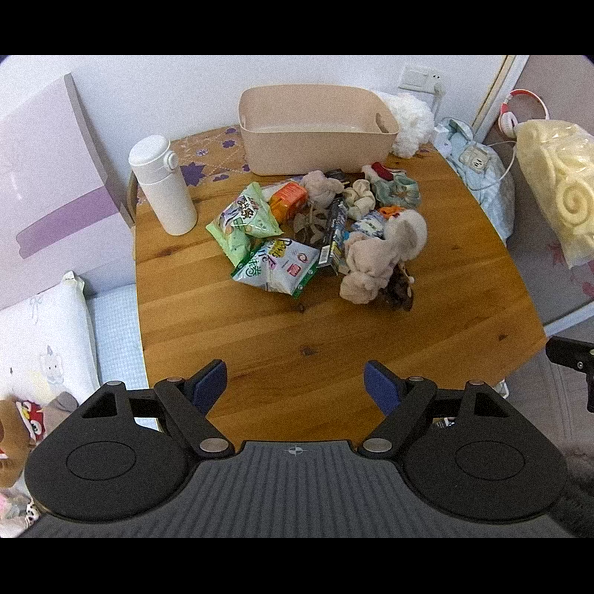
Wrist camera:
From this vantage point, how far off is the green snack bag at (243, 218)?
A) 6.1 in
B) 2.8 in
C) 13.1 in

C

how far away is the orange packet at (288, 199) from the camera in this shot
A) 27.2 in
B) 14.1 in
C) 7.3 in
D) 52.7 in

B

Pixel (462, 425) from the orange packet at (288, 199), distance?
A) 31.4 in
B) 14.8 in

B

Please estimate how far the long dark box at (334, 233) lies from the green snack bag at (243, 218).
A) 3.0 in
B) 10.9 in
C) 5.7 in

C

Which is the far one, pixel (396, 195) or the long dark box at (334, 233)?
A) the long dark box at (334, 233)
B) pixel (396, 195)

B

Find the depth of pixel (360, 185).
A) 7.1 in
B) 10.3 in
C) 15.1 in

C

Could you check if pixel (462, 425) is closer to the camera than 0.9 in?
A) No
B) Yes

A

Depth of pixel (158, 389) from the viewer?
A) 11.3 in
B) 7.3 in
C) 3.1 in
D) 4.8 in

C

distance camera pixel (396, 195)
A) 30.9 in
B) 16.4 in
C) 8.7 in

B

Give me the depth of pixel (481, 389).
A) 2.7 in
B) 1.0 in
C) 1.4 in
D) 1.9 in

A

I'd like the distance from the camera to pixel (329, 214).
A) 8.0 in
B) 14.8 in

B

